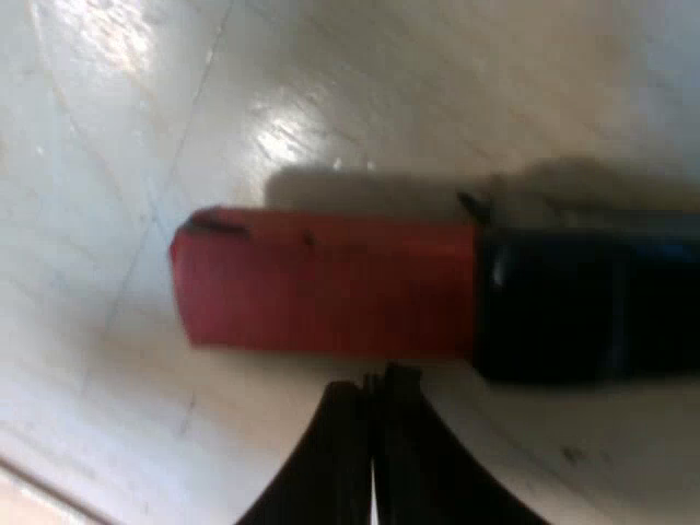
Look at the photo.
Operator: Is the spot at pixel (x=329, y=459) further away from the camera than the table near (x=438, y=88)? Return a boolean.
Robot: False
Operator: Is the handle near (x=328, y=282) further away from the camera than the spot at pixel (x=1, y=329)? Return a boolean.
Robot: False
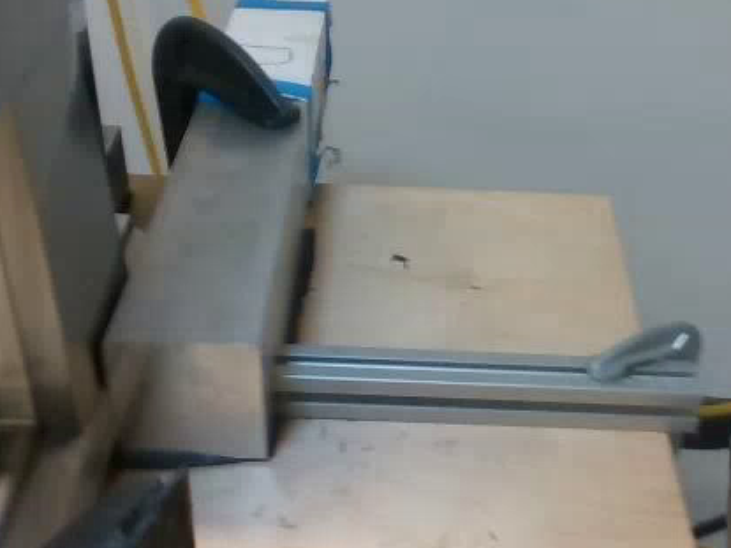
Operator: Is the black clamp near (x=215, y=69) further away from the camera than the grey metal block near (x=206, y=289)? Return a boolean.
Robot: True
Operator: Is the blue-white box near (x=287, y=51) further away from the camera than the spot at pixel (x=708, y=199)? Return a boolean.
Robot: False
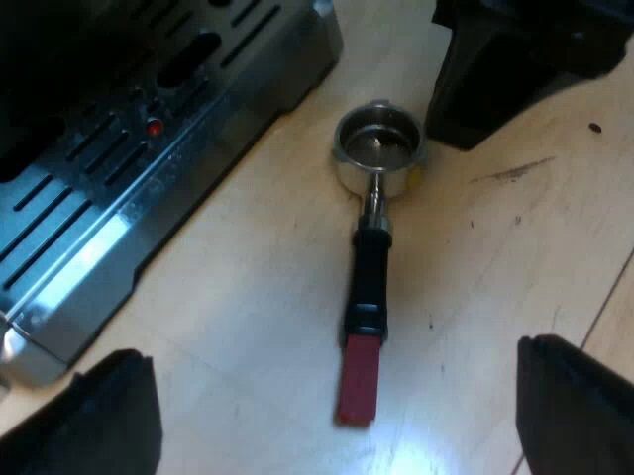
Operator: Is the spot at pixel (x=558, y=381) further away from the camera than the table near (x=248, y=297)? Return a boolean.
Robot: False
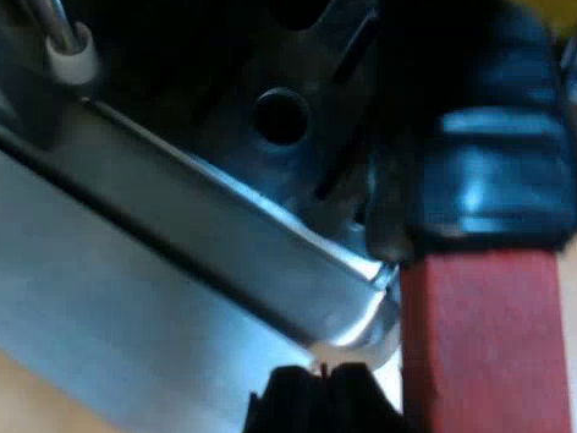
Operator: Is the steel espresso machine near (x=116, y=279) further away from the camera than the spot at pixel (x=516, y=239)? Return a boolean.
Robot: True
